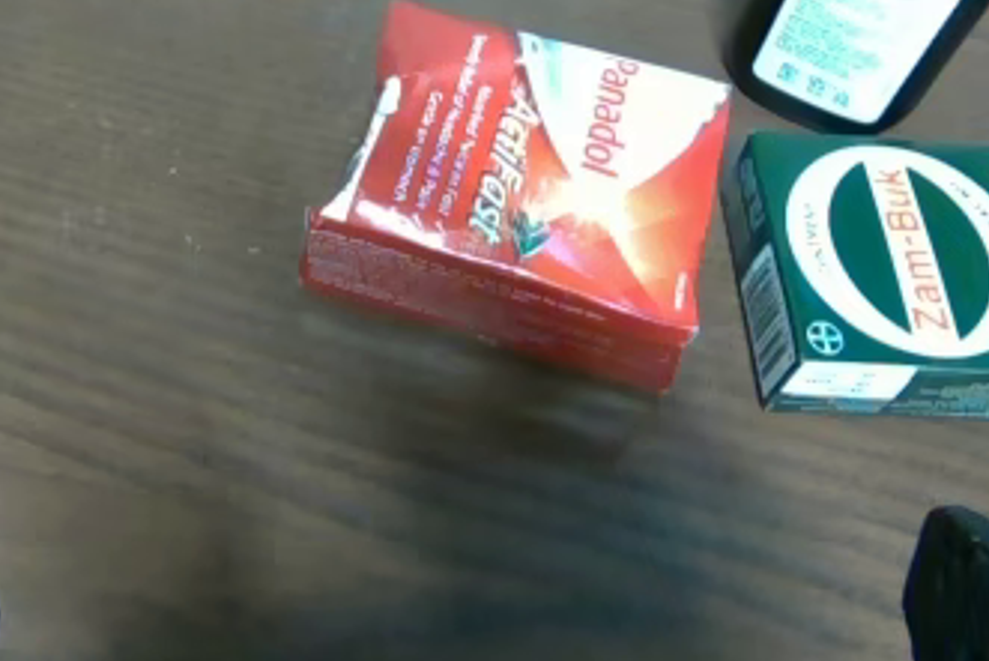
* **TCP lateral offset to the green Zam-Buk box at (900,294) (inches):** 4 to the right
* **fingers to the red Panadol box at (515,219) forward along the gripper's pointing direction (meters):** 0.11
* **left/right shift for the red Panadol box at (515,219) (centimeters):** 2 to the right
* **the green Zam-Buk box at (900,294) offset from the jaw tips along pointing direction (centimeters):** 11
